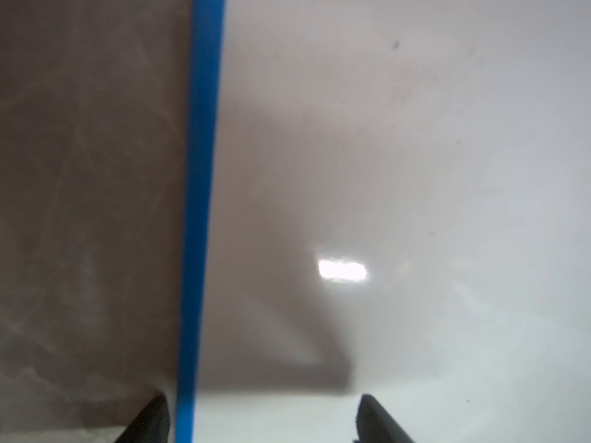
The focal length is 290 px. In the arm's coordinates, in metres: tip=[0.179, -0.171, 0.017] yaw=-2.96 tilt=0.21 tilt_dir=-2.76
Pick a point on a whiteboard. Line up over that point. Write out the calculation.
Whiteboard: pixel (435, 253)
Going straight down, the gripper lands at: (260, 394)
Offset right in the picture ≈ 0.054 m
Offset up in the picture ≈ 0.046 m
Picture right, in the arm's axes = (cos(yaw), sin(yaw)) = (cos(-2.96), sin(-2.96)) = (-0.984, -0.181)
Picture up, in the arm's axes = (-sin(yaw), cos(yaw)) = (0.181, -0.984)
Move = offset right × picture right + offset up × picture up = 0.054 × (-0.984, -0.181) + 0.046 × (0.181, -0.984) = (-0.045, -0.055) m
New position = tip + move = (0.179, -0.171) + (-0.045, -0.055) = (0.134, -0.226) m
Length of the move = √((-0.045)² + (-0.055)²) = 0.071 m
Lined up before moving (within 0.02 m)? 0.071 ≥ 0.02, so no
